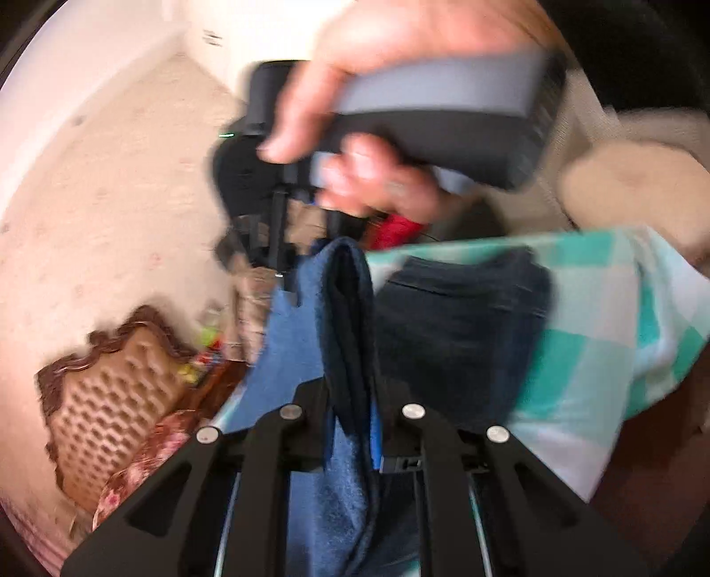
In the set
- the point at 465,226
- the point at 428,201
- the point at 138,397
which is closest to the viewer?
the point at 428,201

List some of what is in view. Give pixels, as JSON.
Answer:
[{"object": "denim jeans", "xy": [461, 336]}]

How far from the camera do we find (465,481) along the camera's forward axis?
0.159 feet

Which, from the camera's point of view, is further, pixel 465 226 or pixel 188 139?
pixel 188 139

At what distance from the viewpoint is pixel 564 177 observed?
15.34 inches

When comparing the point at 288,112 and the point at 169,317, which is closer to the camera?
the point at 288,112

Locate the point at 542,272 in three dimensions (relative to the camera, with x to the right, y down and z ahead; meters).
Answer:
(0.134, -0.014, 0.160)

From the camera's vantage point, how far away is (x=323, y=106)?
0.092 metres

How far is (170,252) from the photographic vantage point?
134.6cm

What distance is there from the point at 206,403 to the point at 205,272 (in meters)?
0.767

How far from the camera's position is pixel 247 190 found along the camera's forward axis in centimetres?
13.7

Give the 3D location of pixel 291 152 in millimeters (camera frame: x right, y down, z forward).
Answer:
(-27, -62, 107)

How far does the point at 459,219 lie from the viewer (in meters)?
0.838

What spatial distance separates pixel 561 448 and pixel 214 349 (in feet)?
4.787

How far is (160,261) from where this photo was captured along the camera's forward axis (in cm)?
132.4

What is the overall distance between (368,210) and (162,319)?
163.8cm

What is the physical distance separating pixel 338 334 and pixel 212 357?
1.386 meters

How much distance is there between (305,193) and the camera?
148 mm
